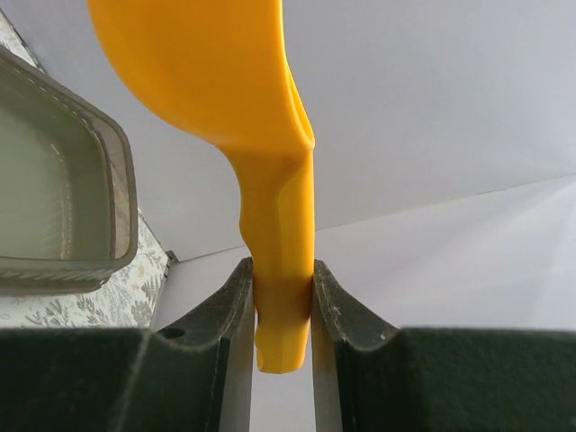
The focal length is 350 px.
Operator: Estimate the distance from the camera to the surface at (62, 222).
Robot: around 20.1 in
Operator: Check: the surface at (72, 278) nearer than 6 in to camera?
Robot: nope
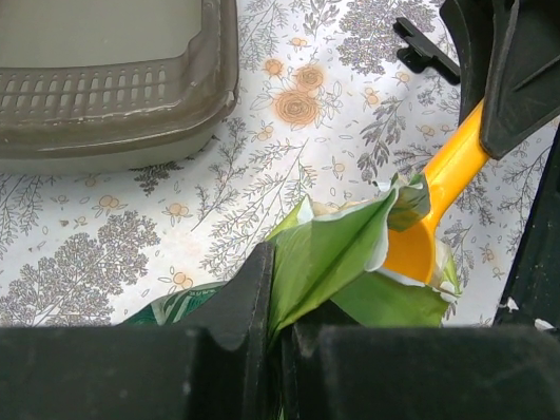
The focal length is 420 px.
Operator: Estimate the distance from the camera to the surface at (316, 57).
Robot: around 17.0 in
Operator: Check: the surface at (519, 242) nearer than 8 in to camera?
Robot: nope
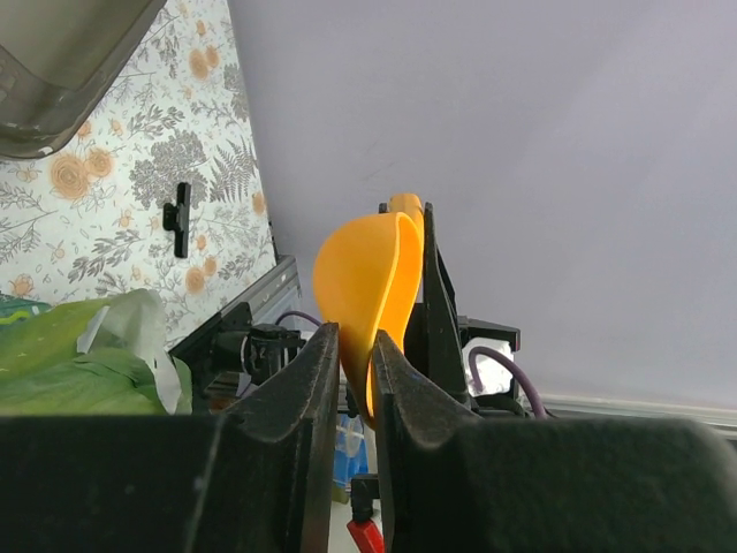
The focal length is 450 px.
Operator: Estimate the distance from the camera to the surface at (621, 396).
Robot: around 32.2 in
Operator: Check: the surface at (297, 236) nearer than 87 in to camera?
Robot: yep
